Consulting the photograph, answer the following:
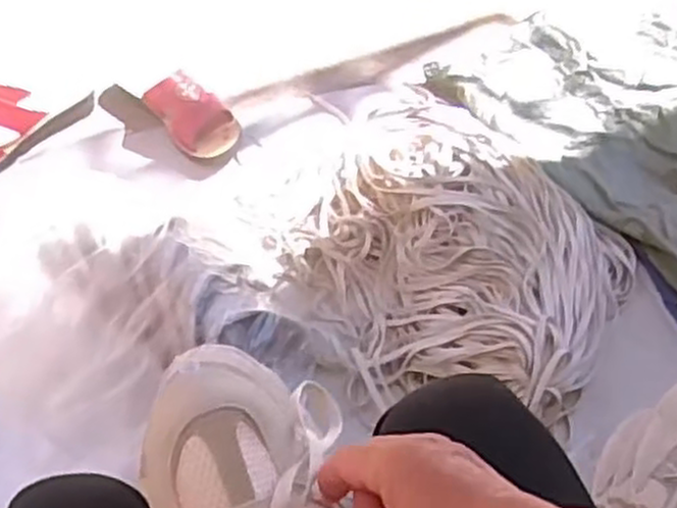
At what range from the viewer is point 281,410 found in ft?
1.437

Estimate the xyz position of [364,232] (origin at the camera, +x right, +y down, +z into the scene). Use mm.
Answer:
(31, -26, 970)

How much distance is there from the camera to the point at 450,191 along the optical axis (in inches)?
37.65

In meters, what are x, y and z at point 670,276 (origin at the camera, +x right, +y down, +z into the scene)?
(0.409, 0.028, 0.991)

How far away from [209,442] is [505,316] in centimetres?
51.9

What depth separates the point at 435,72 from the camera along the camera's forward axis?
1187 mm

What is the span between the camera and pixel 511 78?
1.173 m

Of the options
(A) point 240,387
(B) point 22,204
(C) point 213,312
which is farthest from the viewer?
(B) point 22,204

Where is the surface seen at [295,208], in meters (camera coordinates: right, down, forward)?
(-0.055, -0.057, 1.028)

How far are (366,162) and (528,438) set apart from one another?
23.09 inches

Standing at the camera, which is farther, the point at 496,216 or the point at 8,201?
the point at 8,201

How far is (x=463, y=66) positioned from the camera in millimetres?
1172

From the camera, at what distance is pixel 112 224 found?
1.041 m

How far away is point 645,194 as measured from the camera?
1.040 meters

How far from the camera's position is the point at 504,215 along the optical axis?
3.122 feet

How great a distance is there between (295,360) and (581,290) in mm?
334

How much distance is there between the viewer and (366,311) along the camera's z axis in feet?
3.092

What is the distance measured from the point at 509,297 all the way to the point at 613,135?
1.203ft

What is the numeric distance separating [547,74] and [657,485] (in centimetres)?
76.8

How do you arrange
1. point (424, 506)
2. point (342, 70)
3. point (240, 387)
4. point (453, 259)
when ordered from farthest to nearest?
point (342, 70)
point (453, 259)
point (240, 387)
point (424, 506)

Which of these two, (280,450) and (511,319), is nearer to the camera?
(280,450)

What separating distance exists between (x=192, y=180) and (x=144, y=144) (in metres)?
0.094

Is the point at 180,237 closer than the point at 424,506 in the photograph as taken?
No
